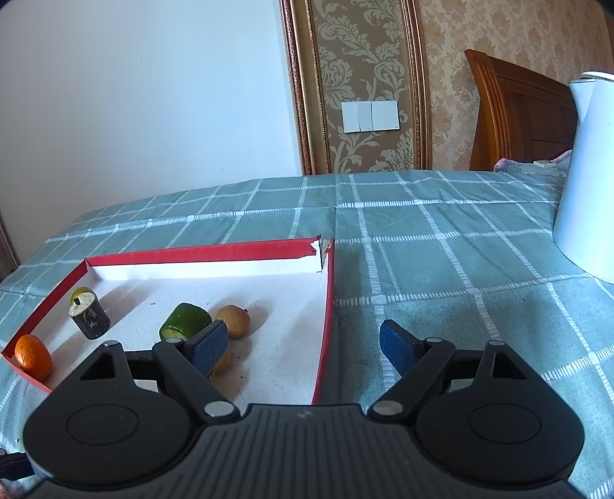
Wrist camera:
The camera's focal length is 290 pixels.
- How far does the camera sit from pixel (x=319, y=132)? Report lengths in inches.
- Somewhere near 28.0 inches.
- Can you tell if pixel (x=93, y=276) is more than 6.8 inches away from the camera? Answer yes or no.
- yes
- How far does the camera sit from pixel (x=420, y=325)? Report lengths in inches.
- Estimated at 7.9 inches.
- Depth estimate for pixel (x=358, y=40), please. Report lengths in inches.
- About 23.8 inches.
- Looking at this photo, what's the depth of pixel (x=334, y=224)? Report lengths in inches.
- The camera is 14.1 inches from pixel (x=334, y=224).
